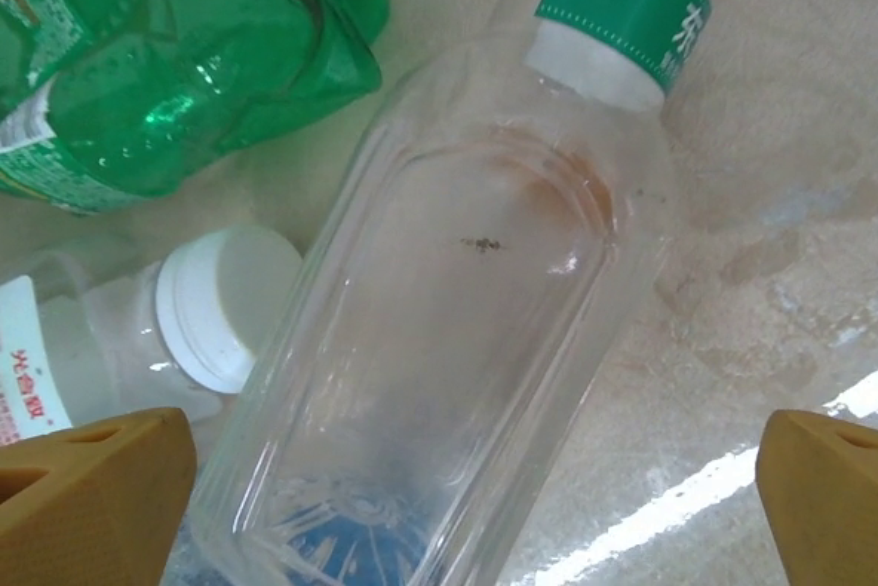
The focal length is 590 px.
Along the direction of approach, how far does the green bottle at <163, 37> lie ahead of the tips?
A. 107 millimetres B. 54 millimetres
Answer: B
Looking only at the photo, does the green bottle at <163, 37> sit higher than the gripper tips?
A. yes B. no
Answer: A
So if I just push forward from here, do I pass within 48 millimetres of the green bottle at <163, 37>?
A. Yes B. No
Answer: B
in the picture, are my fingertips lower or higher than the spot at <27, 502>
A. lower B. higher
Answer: B
